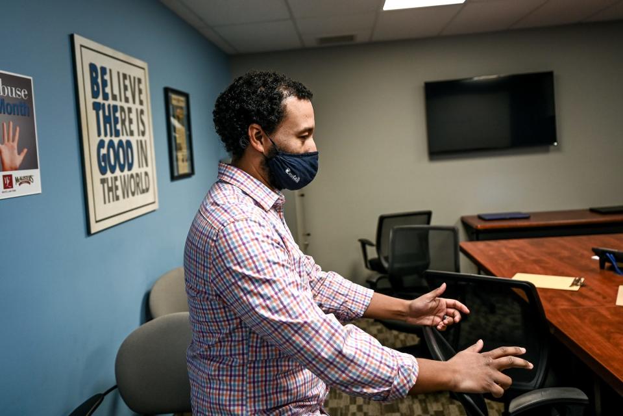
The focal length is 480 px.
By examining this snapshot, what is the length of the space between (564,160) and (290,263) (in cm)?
413

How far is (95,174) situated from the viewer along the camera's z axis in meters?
2.02

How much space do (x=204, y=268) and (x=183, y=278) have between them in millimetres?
1777

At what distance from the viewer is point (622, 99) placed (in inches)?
170

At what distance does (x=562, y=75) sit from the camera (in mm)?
4316

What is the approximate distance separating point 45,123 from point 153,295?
1030mm

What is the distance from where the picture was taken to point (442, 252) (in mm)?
2787

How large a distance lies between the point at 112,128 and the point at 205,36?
183 centimetres

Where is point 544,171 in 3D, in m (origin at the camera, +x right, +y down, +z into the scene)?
(2.16, -0.33, 4.42)

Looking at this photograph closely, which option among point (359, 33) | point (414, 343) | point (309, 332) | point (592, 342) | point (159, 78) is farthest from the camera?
point (359, 33)

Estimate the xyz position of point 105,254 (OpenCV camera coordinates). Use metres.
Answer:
(-0.91, 0.20, 2.10)

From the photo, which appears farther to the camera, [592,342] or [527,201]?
[527,201]

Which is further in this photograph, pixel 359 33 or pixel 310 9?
pixel 359 33

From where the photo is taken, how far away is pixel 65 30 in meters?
1.88

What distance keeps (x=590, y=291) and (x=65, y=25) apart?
241cm

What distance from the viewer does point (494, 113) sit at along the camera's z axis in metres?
4.34

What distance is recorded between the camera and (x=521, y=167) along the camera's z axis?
4434 millimetres

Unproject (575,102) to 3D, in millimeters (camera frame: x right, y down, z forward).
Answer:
(2399, -959, 4332)

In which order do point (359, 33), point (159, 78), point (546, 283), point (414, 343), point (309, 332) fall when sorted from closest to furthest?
1. point (309, 332)
2. point (546, 283)
3. point (159, 78)
4. point (414, 343)
5. point (359, 33)

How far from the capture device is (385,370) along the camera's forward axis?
96 centimetres

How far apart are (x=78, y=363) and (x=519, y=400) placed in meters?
1.58

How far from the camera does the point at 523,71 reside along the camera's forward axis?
4.34 m

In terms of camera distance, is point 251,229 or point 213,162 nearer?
point 251,229
